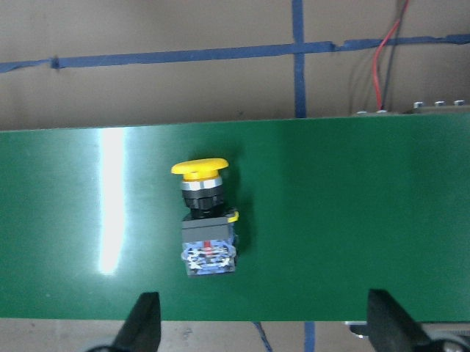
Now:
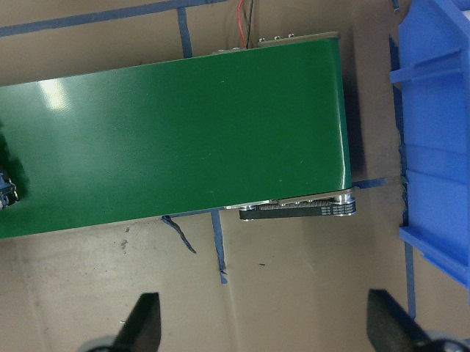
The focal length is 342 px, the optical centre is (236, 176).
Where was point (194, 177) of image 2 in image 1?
[308, 275]
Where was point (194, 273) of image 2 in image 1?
out of view
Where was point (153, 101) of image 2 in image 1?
[266, 169]
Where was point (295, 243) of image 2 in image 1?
out of view
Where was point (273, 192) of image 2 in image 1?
[416, 310]
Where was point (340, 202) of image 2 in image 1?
out of view
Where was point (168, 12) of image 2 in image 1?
[283, 58]
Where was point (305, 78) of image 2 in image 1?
out of view
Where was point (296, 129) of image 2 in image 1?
[457, 227]
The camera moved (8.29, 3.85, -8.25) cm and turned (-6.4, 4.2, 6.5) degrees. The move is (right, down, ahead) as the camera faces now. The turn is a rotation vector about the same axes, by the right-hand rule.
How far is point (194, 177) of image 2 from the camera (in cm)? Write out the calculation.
Match in image 1: (308, 275)
Lens distortion: small
Corrected for the turn = (308, 275) rotated by (6.4, -4.2, -6.5) degrees = (289, 227)
Disparity in x = 289 - 194 = 95 px
Pixels from centre = 289 - 236 = 53 px
Depth = (focal length · move right - pixels from centre · move ahead) / disparity = (342 · 8.29 - 53 · (-8.25)) / 95 = (2835.18 - (-437.25)) / 95 = 3272.43 / 95 = 34.4 cm
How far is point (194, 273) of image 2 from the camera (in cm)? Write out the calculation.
Match in image 1: out of view, so can't triangulate
Estimated depth ≈ 43.6 cm
